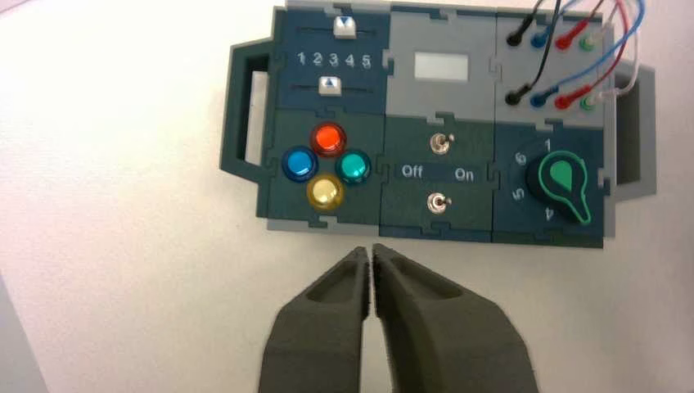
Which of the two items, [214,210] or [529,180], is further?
[214,210]

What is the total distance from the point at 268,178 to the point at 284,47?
0.410 feet

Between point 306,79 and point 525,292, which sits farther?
point 525,292

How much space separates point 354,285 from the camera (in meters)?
0.099

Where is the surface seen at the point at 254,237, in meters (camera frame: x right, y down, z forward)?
(-0.102, 0.043, 0.397)

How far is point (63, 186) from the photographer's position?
40.7cm

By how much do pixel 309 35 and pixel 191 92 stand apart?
0.554 feet

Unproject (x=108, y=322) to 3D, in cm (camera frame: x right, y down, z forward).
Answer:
(-26.7, 13.9, 39.4)

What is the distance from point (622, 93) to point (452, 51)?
16.4 centimetres

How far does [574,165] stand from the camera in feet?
0.985

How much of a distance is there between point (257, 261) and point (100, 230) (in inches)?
7.34

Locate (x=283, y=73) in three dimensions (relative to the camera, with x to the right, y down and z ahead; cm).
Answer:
(-5.9, -11.7, 33.0)

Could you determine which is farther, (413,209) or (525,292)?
(525,292)

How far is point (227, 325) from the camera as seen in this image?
38.9cm

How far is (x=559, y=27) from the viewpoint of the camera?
333mm

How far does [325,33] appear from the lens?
0.334m

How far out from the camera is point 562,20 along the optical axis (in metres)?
0.334

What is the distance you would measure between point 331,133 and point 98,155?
0.952 ft

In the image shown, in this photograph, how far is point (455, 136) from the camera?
32.4cm

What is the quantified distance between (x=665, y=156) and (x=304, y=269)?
428mm

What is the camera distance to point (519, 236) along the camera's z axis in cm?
31.6
